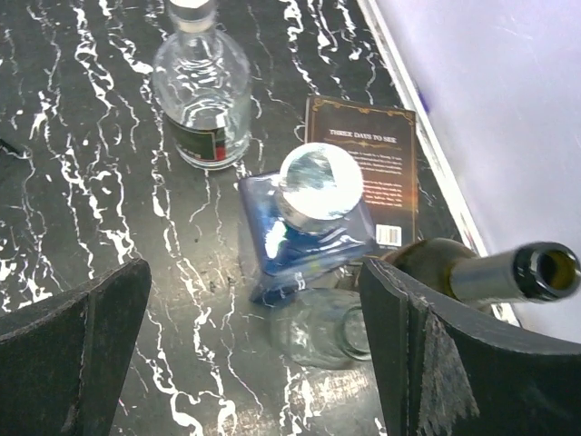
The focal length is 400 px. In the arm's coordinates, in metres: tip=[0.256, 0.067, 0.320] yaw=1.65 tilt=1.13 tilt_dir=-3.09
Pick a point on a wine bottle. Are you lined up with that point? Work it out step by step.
Wine bottle: pixel (533, 272)
Where the gripper would land if lowered straight down: (252, 307)
Offset right in the image ~ 0.127 m
Offset up in the image ~ 0.001 m
Image right, in the arm's axes = (cos(yaw), sin(yaw)) = (cos(1.65), sin(1.65)) = (-0.079, 0.997)
Image up, in the arm's axes = (-sin(yaw), cos(yaw)) = (-0.997, -0.079)
Move = offset right * image right + offset up * image up = 0.127 * (-0.079, 0.997) + 0.001 * (-0.997, -0.079) = (-0.011, 0.127) m
New position = tip + move = (0.256, 0.067) + (-0.011, 0.127) = (0.245, 0.194) m
Length of the move = sqrt((-0.011)**2 + 0.127**2) = 0.127 m
Lined up (within 0.02 m)? 0.127 >= 0.02, so no
